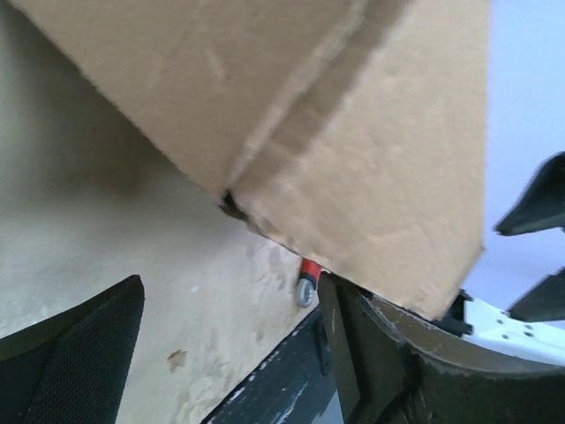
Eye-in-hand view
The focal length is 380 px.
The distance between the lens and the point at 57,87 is 18.0 cm.
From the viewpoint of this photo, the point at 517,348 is 42.0 cm away.
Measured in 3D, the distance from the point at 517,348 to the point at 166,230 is 39.6 cm.
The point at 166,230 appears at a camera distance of 24.4 cm.
